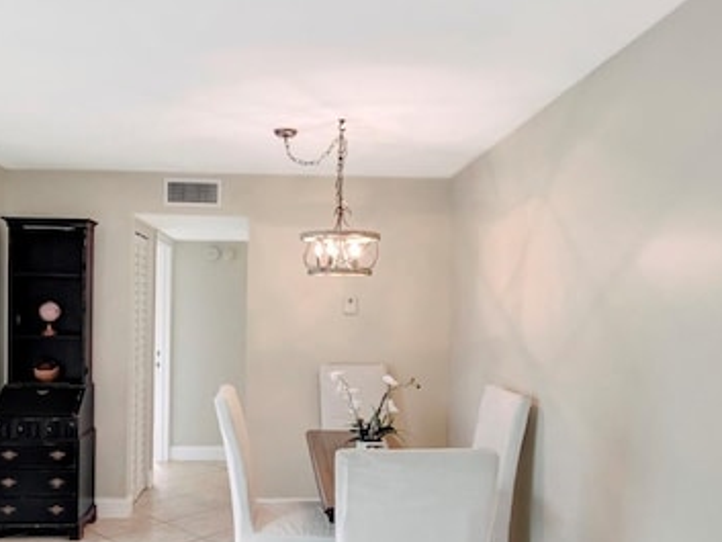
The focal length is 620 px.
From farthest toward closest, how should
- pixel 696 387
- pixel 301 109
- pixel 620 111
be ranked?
1. pixel 301 109
2. pixel 620 111
3. pixel 696 387

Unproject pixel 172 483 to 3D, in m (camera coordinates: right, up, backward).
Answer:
(-1.64, -1.86, -5.18)

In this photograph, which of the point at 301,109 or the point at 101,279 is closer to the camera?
the point at 301,109

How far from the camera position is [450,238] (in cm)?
463

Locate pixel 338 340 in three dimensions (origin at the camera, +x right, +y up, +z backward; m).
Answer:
(-0.17, -0.51, -4.49)

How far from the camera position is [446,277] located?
4613mm

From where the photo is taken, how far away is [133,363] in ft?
14.6

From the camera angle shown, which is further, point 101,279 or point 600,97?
point 101,279

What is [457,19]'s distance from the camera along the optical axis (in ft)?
7.03

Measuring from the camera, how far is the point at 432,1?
6.60ft

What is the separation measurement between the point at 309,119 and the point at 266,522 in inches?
77.7

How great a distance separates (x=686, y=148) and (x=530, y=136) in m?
1.24

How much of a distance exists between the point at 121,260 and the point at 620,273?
3.29m

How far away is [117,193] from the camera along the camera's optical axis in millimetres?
4347

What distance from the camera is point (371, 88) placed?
2.75 m

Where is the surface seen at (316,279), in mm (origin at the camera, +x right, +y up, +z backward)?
(-337, -70, -4492)

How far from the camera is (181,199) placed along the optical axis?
174 inches

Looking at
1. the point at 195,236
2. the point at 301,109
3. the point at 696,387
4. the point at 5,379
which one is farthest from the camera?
the point at 195,236

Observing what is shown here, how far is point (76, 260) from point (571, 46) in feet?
11.2

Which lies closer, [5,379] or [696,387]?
[696,387]

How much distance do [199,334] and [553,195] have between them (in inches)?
158

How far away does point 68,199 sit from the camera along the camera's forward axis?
4.29 meters

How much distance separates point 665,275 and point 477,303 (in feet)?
6.23
